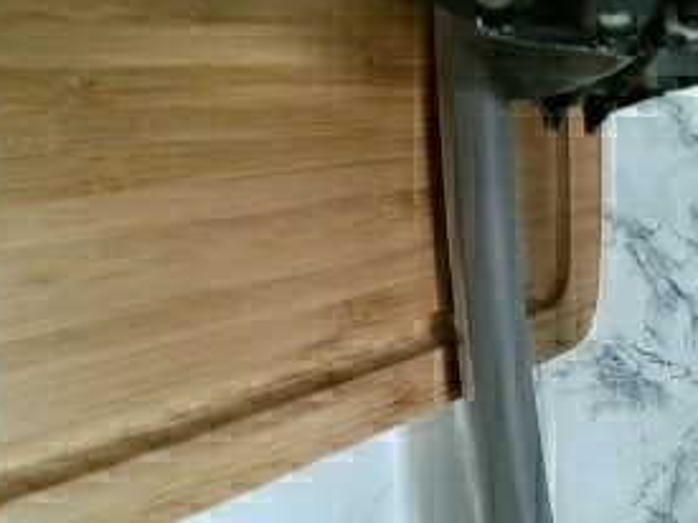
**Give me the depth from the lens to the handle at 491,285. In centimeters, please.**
Around 18.2 centimeters.

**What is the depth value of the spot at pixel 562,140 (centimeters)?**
22.0 centimeters.

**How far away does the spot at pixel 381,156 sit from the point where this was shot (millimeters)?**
Looks like 180 millimeters.

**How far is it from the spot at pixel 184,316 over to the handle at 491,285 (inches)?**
approx 2.8 inches

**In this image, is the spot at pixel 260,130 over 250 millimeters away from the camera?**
Nope

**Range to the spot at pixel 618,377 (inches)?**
10.6 inches from the camera.

